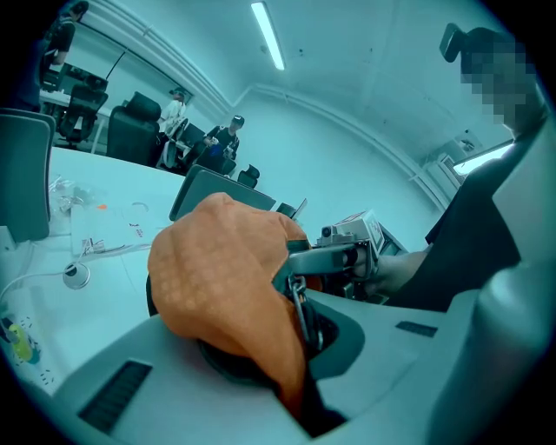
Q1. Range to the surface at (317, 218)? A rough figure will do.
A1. About 2.2 m

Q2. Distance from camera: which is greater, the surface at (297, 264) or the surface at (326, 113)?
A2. The surface at (326, 113)

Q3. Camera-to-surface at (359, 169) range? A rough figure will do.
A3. About 2.0 m

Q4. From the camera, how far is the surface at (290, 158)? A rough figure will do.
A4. About 2.3 m

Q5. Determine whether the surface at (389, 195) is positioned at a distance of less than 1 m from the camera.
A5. No

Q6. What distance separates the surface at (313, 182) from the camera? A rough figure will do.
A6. About 2.2 m

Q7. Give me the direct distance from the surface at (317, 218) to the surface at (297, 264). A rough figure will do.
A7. About 2.2 m

